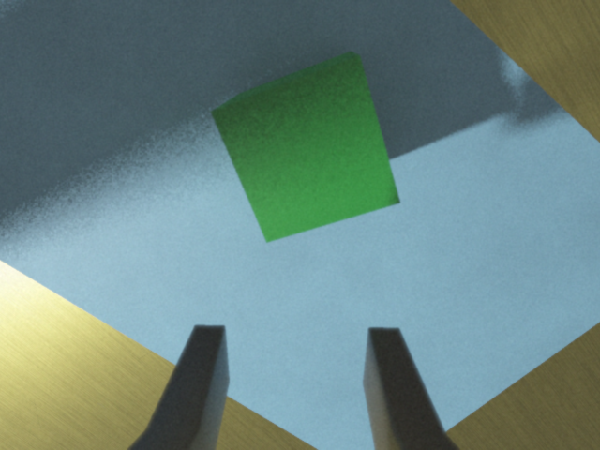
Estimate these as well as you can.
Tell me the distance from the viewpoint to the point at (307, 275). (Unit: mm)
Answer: 206
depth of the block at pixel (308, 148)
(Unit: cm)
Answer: 13.1
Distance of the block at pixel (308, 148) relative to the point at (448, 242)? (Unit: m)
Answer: 0.098
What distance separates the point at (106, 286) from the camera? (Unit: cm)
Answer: 21.6
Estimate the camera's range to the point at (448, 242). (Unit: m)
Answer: 0.194
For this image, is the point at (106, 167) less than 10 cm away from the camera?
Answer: no
